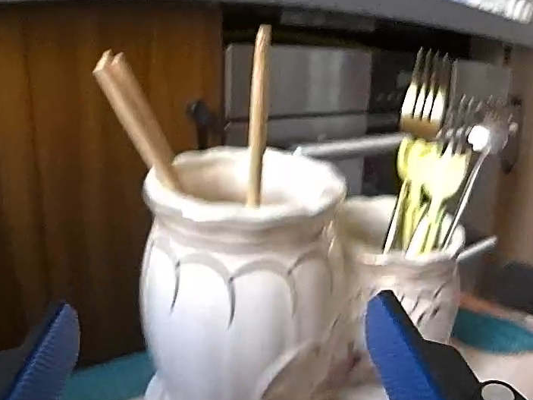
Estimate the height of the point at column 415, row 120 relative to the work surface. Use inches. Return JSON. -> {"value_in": 6.3}
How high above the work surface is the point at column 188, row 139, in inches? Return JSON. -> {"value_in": 3.9}
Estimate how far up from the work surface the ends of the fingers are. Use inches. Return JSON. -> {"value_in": 5.4}
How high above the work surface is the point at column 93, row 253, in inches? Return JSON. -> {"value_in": 0.0}
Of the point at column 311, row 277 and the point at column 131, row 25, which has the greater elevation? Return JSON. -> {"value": "point at column 131, row 25"}
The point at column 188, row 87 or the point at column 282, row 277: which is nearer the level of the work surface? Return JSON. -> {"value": "point at column 282, row 277"}
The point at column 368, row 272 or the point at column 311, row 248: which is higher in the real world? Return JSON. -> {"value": "point at column 311, row 248"}
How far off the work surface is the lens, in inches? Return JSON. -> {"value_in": 8.5}
